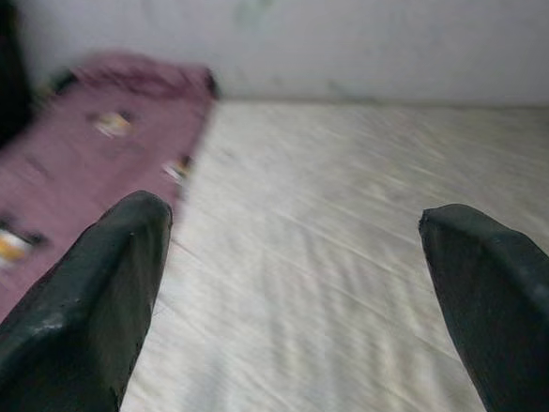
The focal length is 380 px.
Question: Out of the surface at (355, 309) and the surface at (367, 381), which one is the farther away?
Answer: The surface at (355, 309).

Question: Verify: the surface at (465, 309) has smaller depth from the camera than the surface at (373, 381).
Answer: Yes.

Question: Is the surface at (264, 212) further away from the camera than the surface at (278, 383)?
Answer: Yes.

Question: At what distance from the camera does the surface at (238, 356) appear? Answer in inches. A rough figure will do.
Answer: Roughly 20 inches.

